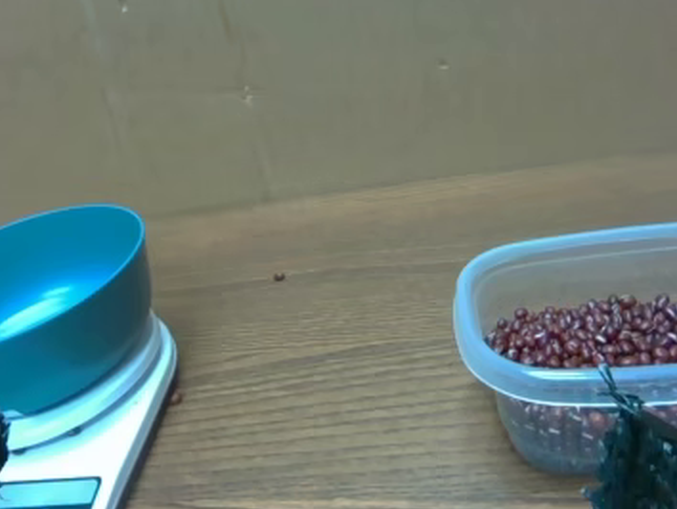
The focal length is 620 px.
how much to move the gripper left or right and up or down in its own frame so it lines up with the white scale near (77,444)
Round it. The gripper should go 5 in left and 8 in down.
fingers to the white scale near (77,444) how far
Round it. I'd put it at 12 in.
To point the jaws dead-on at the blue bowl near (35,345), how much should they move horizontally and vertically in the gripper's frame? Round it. To center the blue bowl near (35,345) on the tool axis, the gripper moves 6 in left and 5 in down.
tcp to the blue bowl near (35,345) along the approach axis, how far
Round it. 7 in along the approach axis.
